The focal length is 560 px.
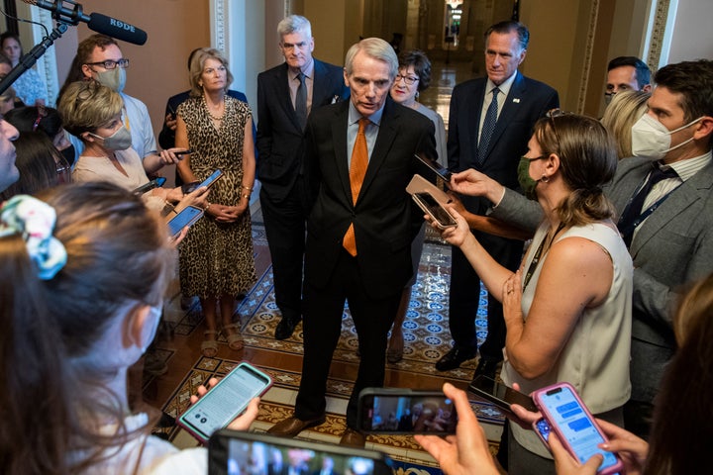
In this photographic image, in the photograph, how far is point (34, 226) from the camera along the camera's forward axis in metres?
0.85

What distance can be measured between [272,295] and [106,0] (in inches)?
117

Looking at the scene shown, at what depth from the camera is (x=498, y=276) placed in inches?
81.1

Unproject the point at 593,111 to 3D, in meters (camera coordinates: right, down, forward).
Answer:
(3.01, -1.60, 7.16)

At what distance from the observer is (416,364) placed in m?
3.56

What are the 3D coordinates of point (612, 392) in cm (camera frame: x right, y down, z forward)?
(77, 47, 170)

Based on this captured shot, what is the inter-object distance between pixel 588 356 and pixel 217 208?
2.34m

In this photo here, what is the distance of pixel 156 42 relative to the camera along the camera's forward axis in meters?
5.14

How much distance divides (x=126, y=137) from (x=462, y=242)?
1692 mm

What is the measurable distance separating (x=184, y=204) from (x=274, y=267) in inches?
59.3

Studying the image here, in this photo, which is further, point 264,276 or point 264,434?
point 264,276

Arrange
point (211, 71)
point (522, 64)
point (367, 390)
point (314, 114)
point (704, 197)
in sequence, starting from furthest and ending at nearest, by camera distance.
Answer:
point (522, 64)
point (211, 71)
point (314, 114)
point (704, 197)
point (367, 390)

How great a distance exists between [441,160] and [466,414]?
2.44m

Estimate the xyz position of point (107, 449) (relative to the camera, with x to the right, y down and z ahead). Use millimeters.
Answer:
(-424, 361, 958)

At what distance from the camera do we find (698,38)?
14.3 feet

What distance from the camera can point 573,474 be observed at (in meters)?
1.16

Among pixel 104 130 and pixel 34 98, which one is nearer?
pixel 104 130

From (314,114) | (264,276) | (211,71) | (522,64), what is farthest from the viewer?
(522,64)

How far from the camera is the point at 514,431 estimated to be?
184 cm

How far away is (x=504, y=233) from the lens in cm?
251

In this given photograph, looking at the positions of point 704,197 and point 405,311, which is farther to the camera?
point 405,311

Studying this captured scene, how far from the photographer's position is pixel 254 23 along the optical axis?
18.8 ft

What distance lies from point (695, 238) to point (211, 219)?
8.29ft
